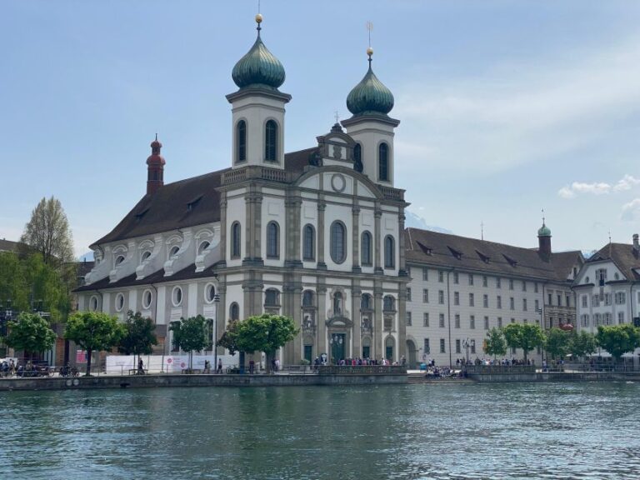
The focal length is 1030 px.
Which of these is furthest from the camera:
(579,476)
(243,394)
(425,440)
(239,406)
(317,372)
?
(317,372)

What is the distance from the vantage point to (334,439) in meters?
38.9

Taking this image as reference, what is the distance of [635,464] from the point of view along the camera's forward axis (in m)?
33.2

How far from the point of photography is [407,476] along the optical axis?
101 ft

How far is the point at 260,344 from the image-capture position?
3130 inches

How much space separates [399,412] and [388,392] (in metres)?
17.2

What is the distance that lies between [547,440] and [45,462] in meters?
19.0

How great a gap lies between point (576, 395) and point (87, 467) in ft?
148

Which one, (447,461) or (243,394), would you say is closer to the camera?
(447,461)

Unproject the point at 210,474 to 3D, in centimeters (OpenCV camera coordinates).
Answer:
(-326, 697, 3073)

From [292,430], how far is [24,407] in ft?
54.5

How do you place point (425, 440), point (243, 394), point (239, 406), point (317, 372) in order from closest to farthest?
point (425, 440) → point (239, 406) → point (243, 394) → point (317, 372)

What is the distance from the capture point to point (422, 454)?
116 ft

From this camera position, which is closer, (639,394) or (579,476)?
(579,476)

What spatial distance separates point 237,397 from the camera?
60.0m

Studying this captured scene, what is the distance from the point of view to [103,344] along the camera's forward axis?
76625 millimetres

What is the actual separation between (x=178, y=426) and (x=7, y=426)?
22.9 ft

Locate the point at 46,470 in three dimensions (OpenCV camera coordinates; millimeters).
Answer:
(-8322, 7005, 31438)

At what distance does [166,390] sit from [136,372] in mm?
9859

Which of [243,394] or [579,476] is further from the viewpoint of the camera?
[243,394]

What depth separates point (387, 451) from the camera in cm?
3603

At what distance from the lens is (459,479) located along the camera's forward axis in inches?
1183

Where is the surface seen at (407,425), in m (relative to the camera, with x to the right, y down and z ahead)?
(3.82, 8.05, 44.88)
